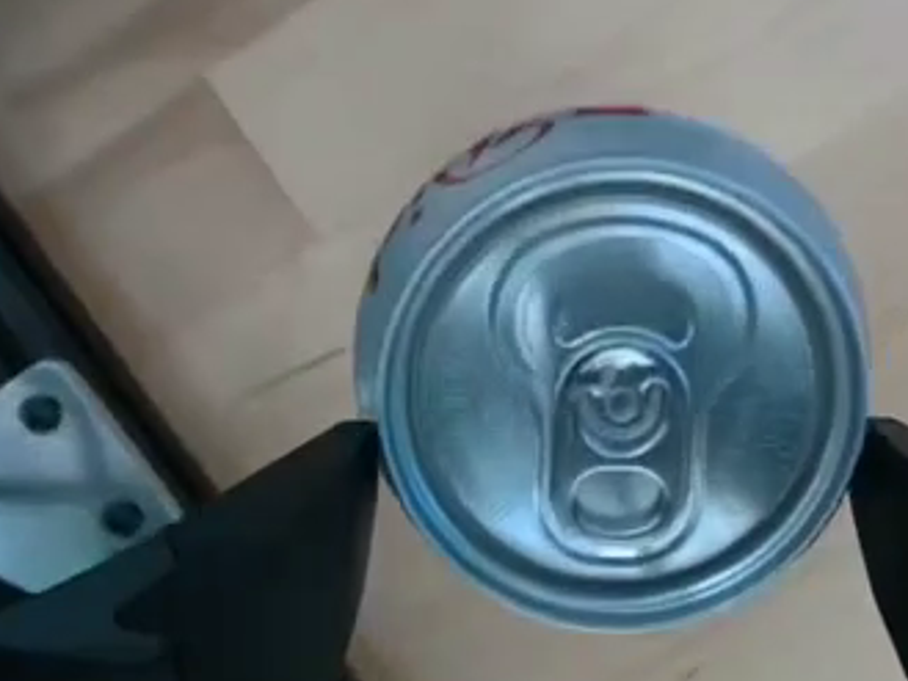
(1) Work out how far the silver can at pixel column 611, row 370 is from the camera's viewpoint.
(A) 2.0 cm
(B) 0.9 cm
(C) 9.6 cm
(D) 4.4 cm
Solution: (C) 9.6 cm
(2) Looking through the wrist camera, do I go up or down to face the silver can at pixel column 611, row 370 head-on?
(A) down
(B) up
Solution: (B) up
